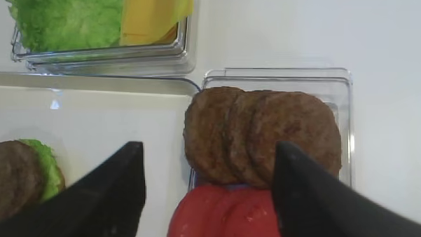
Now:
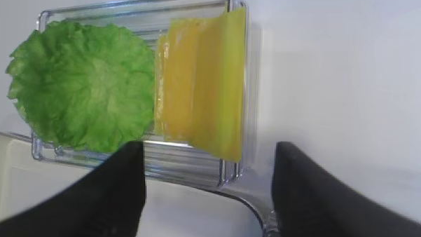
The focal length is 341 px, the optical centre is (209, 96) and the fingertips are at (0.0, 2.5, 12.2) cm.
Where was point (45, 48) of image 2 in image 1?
out of view
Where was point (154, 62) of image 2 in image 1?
out of view
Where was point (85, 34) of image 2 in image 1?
out of view
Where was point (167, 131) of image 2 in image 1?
[130, 41]
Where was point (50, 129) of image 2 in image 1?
[31, 36]
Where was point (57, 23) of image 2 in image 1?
out of view
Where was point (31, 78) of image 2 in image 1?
out of view
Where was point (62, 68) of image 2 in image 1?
out of view
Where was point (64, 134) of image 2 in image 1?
[40, 45]
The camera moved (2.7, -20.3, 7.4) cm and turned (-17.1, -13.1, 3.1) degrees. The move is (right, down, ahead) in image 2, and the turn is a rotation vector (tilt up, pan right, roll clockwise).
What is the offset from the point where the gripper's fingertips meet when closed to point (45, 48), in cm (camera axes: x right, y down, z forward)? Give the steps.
Match in image 1: out of view, so can't triangulate
Depth by eye ≈ 30.6 cm
Right of the camera = (x − centre x) × depth ÷ focal length = (45 − 209) × 30.6 ÷ 341 = -14.7 cm
Down from the camera = (y − centre y) × depth ÷ focal length = (48 − 96) × 30.6 ÷ 341 = -4.3 cm
Offset = (right, down, depth) − fingertips = (-14.7, -4.3, 30.6) − (0.0, 2.5, 12.2) = (-14.7, -6.8, 18.4) cm
Between the fingers? no
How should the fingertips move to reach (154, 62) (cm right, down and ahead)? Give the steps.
Match in image 1: out of view, so can't triangulate
Depth by eye ≈ 30.6 cm
Right of the camera = (x − centre x) × depth ÷ focal length = (154 − 209) × 30.6 ÷ 341 = -4.9 cm
Down from the camera = (y − centre y) × depth ÷ focal length = (62 − 96) × 30.6 ÷ 341 = -3.1 cm
Offset = (right, down, depth) − fingertips = (-4.9, -3.1, 30.6) − (0.0, 2.5, 12.2) = (-4.9, -5.6, 18.4) cm
Between the fingers? no
